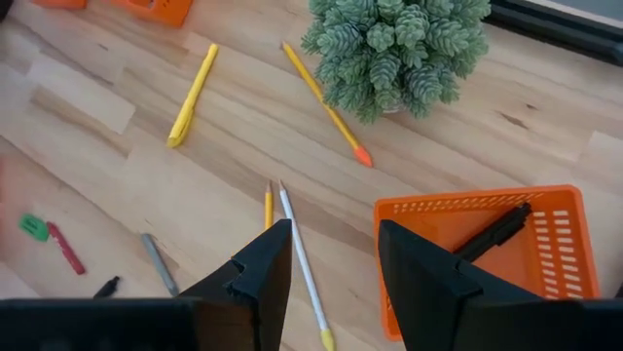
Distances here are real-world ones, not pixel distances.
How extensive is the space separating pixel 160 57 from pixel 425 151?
1.154ft

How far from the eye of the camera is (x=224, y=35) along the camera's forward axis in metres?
0.392

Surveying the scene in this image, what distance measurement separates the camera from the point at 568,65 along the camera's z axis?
0.976 feet

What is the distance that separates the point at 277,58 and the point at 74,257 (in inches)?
14.01

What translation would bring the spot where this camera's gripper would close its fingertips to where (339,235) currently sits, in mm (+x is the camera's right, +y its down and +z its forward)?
(21, 41, 217)

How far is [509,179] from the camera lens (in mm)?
296

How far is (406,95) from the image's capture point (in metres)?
0.246

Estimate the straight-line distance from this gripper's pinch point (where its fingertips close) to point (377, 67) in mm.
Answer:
151

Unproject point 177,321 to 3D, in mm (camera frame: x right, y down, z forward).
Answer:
(-15, 16, 35)

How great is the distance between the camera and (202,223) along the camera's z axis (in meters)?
0.364

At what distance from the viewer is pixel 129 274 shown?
378mm

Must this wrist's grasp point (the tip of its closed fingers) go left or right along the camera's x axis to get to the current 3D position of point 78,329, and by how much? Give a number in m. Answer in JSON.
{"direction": "left", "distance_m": 0.036}

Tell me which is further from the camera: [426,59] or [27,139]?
[27,139]

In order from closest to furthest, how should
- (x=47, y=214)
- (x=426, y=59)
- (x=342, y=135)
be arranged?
(x=426, y=59) → (x=342, y=135) → (x=47, y=214)

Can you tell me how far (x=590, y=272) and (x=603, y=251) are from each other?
0.221 feet

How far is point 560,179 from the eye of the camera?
0.940ft

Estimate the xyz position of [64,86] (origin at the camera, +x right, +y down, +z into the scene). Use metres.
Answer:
(-0.346, -0.129, 0.444)

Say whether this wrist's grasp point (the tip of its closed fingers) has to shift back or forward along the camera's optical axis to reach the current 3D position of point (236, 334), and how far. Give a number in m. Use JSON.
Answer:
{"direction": "back", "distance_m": 0.061}

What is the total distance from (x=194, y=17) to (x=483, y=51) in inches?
13.75

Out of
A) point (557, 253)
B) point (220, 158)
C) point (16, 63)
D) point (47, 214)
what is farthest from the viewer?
point (16, 63)

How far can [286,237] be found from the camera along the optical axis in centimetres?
9.1

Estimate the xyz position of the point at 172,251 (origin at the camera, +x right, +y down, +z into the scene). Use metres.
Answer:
(-0.159, 0.086, 0.368)

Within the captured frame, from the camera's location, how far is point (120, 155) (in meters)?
0.405

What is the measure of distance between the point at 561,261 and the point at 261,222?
0.275m

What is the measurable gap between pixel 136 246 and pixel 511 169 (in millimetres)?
419

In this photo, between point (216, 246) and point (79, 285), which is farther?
point (79, 285)

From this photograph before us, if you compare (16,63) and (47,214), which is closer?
(47,214)
